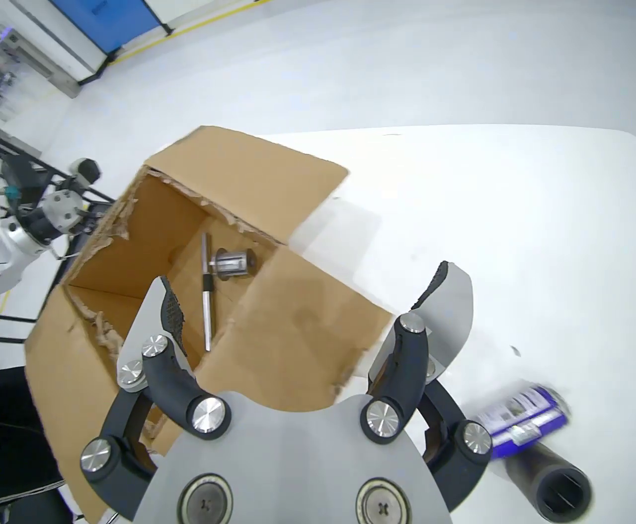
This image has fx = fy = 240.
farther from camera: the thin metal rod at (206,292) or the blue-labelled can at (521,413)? thin metal rod
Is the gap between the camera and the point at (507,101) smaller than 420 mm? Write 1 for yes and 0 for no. 0
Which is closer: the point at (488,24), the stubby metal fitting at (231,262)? stubby metal fitting at (231,262)
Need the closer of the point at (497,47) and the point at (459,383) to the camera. point at (459,383)
